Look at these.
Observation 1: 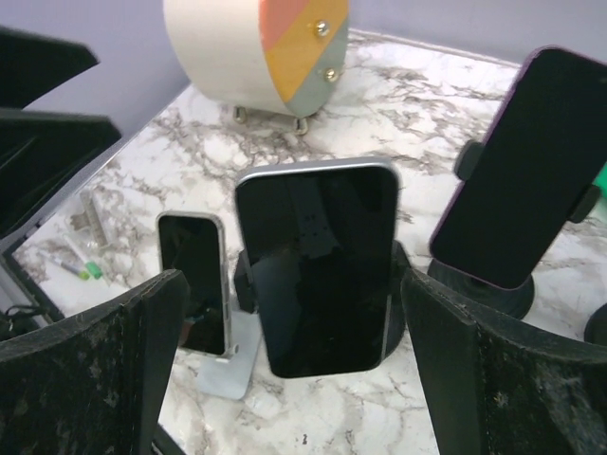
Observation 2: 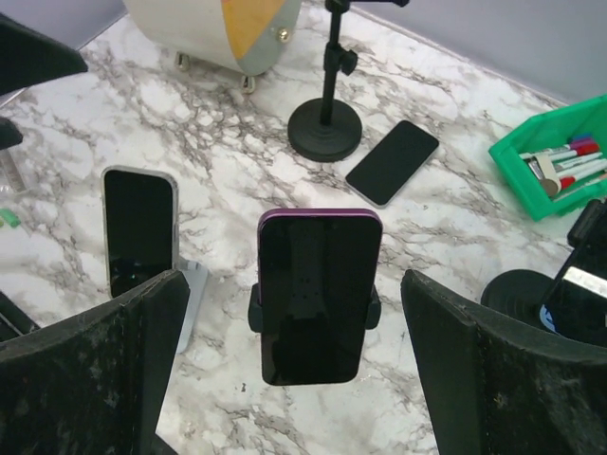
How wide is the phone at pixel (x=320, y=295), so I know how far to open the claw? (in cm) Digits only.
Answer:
8.1
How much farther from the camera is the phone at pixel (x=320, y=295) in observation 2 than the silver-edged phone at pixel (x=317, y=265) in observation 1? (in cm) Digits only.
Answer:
5.2
